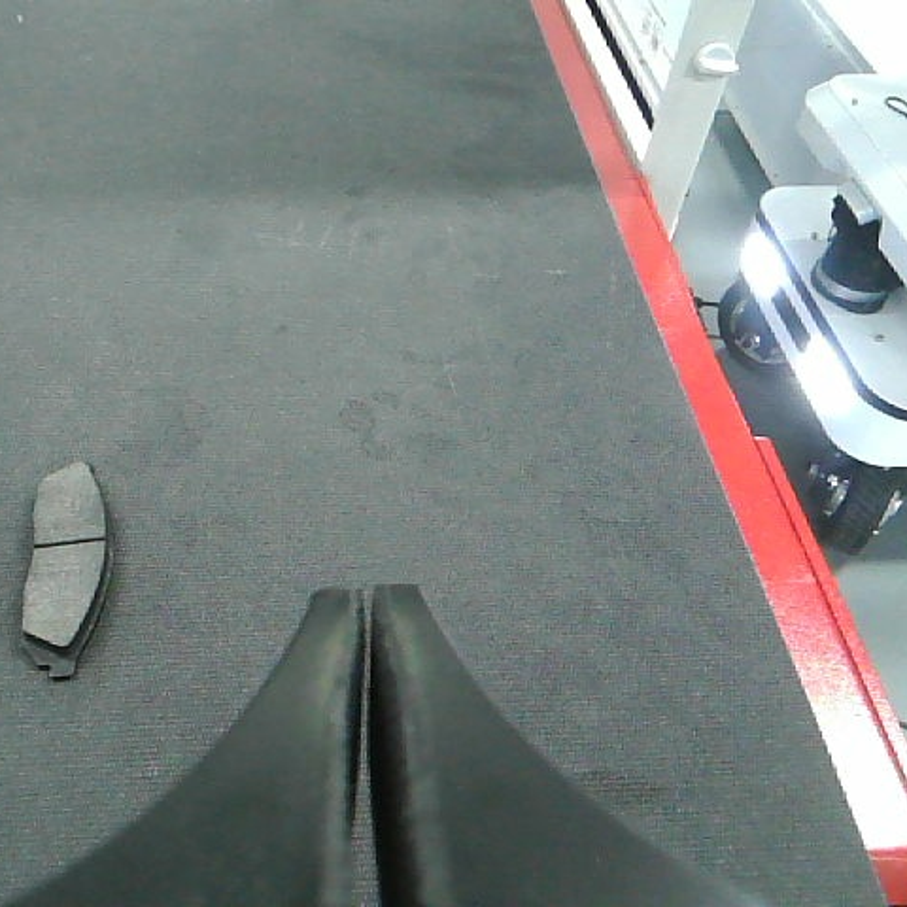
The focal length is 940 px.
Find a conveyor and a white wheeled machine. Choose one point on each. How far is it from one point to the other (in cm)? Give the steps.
Conveyor: at (273, 259), depth ≈ 60.8 cm
White wheeled machine: at (851, 293), depth ≈ 132.0 cm
Difference across the image ≈ 74.2 cm
Depth difference = 132.0 - 60.8 = 71.2 cm
Straight-line distance = √(difference across the image² + depth difference²) = √(74.2² + 71.2²) = 102.8 cm
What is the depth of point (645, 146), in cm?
70.7
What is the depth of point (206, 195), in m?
0.65
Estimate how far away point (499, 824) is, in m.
0.07
